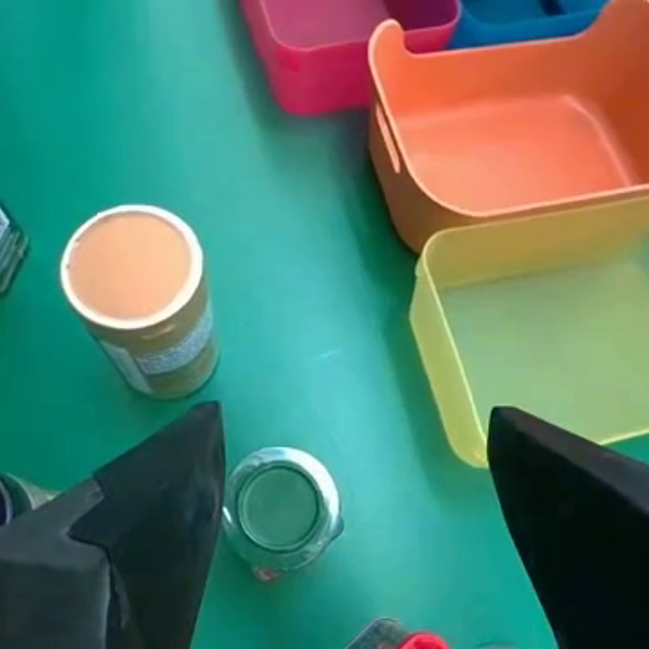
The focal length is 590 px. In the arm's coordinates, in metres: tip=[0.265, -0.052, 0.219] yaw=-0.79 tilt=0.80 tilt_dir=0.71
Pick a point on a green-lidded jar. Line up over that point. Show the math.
Green-lidded jar: at (282, 502)
Where the gripper would land: (313, 515)
Offset right in the image ~ -0.011 m
Offset up in the image ~ 0.004 m
Image right, in the arm's axes = (cos(yaw), sin(yaw)) = (cos(-0.79), sin(-0.79)) = (0.704, -0.710)
Image up, in the arm's axes = (-sin(yaw), cos(yaw)) = (0.710, 0.704)
Move = offset right * image right + offset up * image up = -0.011 * (0.704, -0.710) + 0.004 * (0.710, 0.704) = (-0.005, 0.011) m
Goal = tip + move = (0.265, -0.052) + (-0.005, 0.011) = (0.260, -0.041) m
Length of the move = sqrt((-0.005)**2 + 0.011**2) = 0.012 m
Already lined up (within 0.02 m)? 0.012 < 0.02, so yes
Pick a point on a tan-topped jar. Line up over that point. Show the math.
Tan-topped jar: at (132, 278)
Where the gripper would land: (313, 515)
Offset right in the image ~ -0.075 m
Offset up in the image ~ 0.091 m
Image right, in the arm's axes = (cos(yaw), sin(yaw)) = (cos(-0.79), sin(-0.79)) = (0.704, -0.710)
Image up, in the arm's axes = (-sin(yaw), cos(yaw)) = (0.710, 0.704)
Move = offset right * image right + offset up * image up = -0.075 * (0.704, -0.710) + 0.091 * (0.710, 0.704) = (0.012, 0.117) m
Goal = tip + move = (0.265, -0.052) + (0.012, 0.117) = (0.277, 0.065) m
Length of the move = sqrt(0.012**2 + 0.117**2) = 0.118 m
Already lined up (within 0.02 m)? 0.118 >= 0.02, so no
